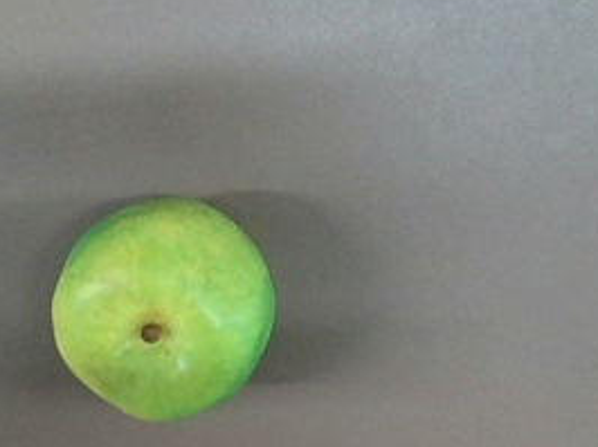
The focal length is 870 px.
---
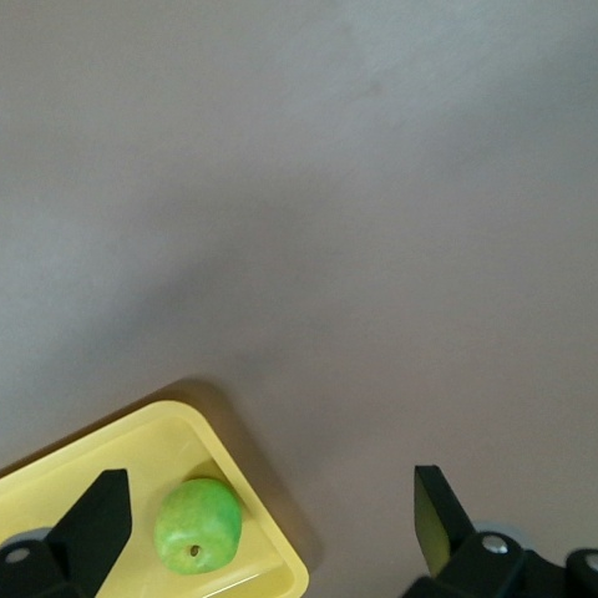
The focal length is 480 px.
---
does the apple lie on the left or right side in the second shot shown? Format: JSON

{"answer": "left"}

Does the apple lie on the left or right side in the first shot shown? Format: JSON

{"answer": "left"}

